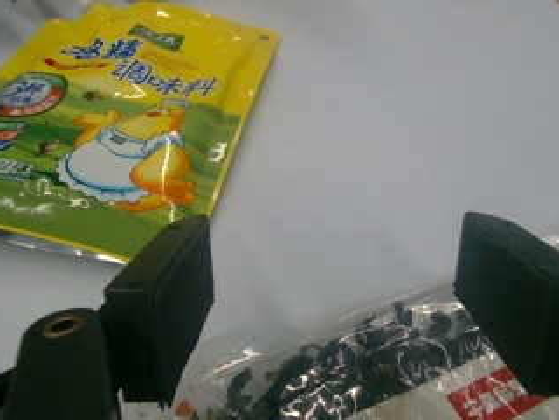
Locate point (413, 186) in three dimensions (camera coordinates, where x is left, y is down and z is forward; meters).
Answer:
(-0.071, -0.013, 0.198)

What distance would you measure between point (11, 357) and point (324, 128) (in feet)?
0.590

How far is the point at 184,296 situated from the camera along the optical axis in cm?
8.2

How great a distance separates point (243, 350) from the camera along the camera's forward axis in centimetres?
14.8

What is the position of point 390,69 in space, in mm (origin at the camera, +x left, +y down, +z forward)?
(-77, -98, 259)

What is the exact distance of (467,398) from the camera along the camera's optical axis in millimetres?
113

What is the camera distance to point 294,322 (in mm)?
155

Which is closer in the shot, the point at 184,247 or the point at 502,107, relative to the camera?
the point at 184,247

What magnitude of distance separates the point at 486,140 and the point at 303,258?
0.452ft

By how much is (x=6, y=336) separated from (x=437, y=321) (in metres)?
0.163

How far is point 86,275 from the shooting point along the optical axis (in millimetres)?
168

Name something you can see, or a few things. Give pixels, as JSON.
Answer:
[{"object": "crinkly clear bag", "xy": [388, 368]}]

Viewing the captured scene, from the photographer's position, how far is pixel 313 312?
158 mm

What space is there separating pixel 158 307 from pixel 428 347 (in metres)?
0.096

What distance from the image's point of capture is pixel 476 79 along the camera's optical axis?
0.255 meters

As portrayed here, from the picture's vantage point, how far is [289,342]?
0.151 metres

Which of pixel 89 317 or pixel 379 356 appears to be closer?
pixel 89 317

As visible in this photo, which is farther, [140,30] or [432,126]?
[140,30]
